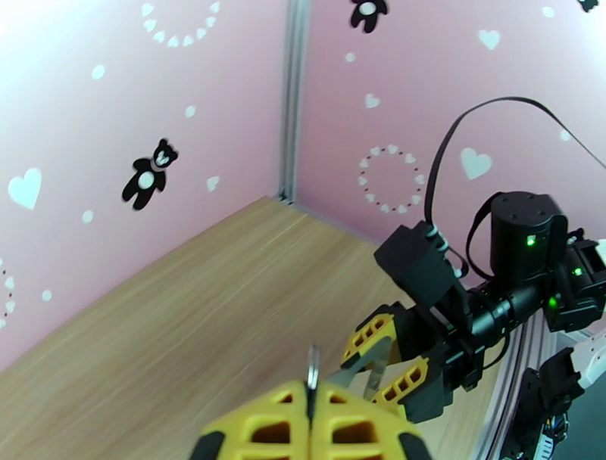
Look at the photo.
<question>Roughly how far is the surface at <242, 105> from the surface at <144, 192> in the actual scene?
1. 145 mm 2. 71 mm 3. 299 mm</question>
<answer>3</answer>
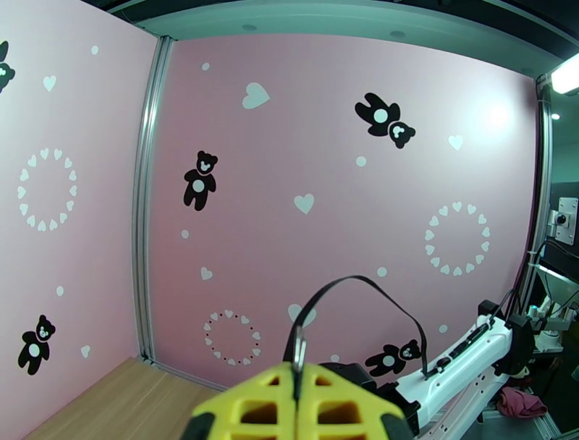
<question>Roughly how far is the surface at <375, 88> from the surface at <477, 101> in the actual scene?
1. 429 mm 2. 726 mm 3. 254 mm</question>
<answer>3</answer>
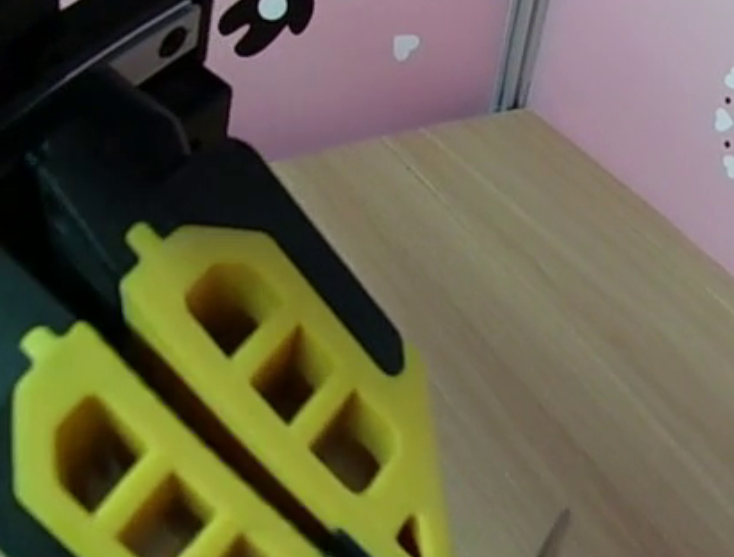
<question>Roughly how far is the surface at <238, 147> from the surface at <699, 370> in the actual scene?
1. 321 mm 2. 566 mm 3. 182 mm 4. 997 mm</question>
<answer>2</answer>
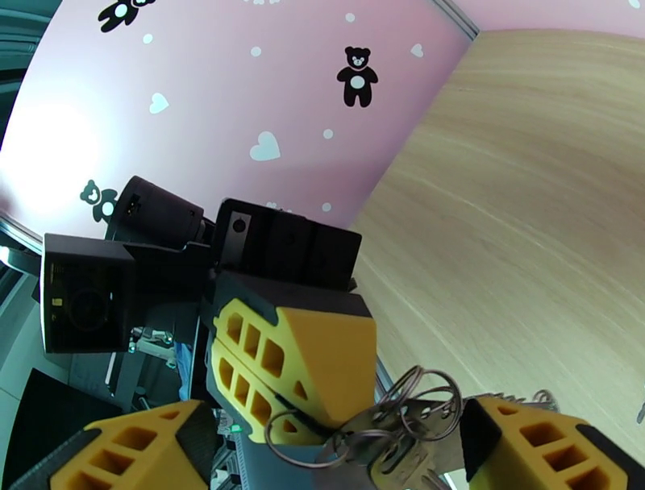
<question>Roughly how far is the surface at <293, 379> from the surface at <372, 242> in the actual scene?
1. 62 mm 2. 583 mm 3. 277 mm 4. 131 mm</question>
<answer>2</answer>
